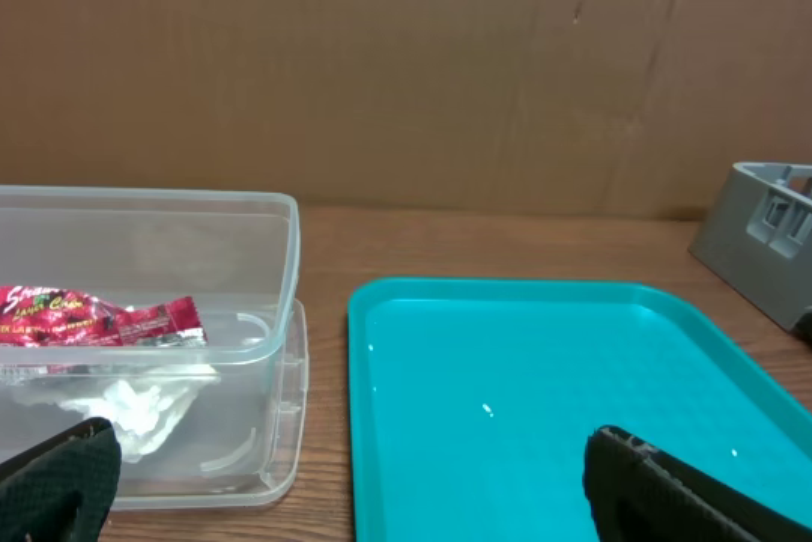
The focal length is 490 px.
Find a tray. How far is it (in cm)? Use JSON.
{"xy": [501, 363], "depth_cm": 36.4}
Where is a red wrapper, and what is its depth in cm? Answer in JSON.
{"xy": [20, 316], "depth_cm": 27.4}
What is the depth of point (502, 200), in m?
0.620
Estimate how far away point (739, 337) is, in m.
0.413
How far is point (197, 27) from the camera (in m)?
0.517
